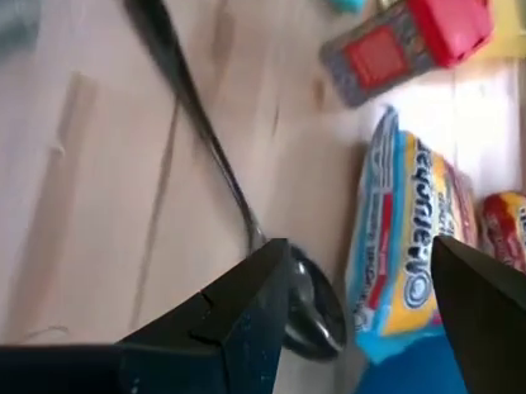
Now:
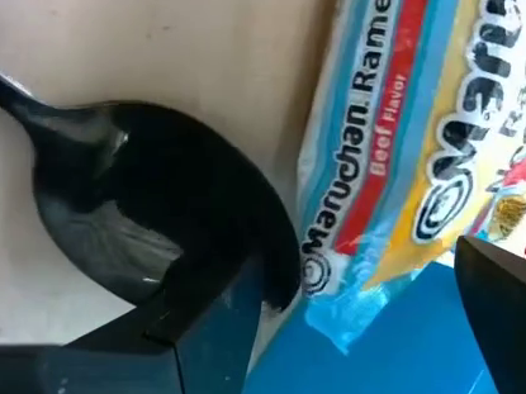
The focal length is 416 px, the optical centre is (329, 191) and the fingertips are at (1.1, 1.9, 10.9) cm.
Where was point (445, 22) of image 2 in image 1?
[400, 210]
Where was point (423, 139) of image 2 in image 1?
[400, 257]
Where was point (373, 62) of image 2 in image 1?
[374, 228]
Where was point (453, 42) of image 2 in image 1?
[404, 217]
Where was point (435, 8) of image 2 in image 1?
[396, 205]
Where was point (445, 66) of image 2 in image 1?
[403, 226]
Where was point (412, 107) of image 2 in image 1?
[393, 243]
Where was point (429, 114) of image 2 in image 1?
[400, 246]
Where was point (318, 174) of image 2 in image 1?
[356, 279]
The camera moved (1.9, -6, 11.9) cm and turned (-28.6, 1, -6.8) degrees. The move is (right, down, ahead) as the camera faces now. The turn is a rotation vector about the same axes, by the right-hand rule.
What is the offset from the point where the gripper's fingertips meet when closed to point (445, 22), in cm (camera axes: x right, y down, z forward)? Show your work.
In image 1: (400, 210)
Lens distortion: small, but the point shifts too little to triangulate reliably
Depth by eye ≈ 9.4 cm
Right of the camera = (x − centre x) × depth / focal length = (445 − 329) × 9.4 / 416 = 2.6 cm
Down from the camera = (y − centre y) × depth / focal length = (22 − 191) × 9.4 / 416 = -3.8 cm
From the fingertips = (right, down, depth) − fingertips = (2.6, -3.8, 9.4) − (1.1, 1.9, 10.9) = (1.5, -5.7, -1.5) cm
If I closed now, would that point be between the fingertips? no
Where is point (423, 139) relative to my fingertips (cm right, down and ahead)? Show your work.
In image 1: (400, 257)
Lens distortion: small
With the camera's turn undone = (400, 257) rotated by (28.6, -1, 6.8) degrees = (400, 52)
Parallax in y = 52 − 139 = -87 px
Pixels from centre = 52 − 191 = -139 px
Depth = (focal length × move down − pixels from centre × move ahead) / parallax = (416 × (-6) − (-139) × 11.9) / (-87) = (-2496 − (-1654.1)) / (-87) = -841.9 / (-87) = 9.7 cm
Right of the camera = (x − centre x) × depth / focal length = (423 − 329) × 9.7 / 416 = 2.2 cm
Down from the camera = (y − centre y) × depth / focal length = (139 − 191) × 9.7 / 416 = -1.2 cm
From the fingertips = (right, down, depth) − fingertips = (2.2, -1.2, 9.7) − (1.1, 1.9, 10.9) = (1.1, -3.1, -1.2) cm
If I closed now, would that point be between the fingertips? no
